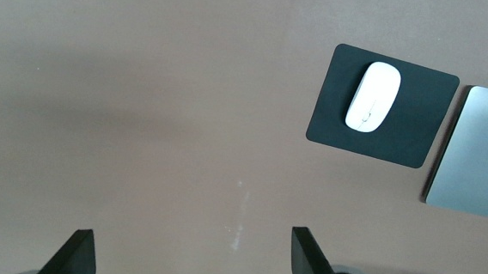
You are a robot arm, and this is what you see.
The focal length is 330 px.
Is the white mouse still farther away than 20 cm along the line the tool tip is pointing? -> yes
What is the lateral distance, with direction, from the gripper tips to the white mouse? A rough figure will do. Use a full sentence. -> The side offset from the fingertips to the white mouse works out to 25 cm right.
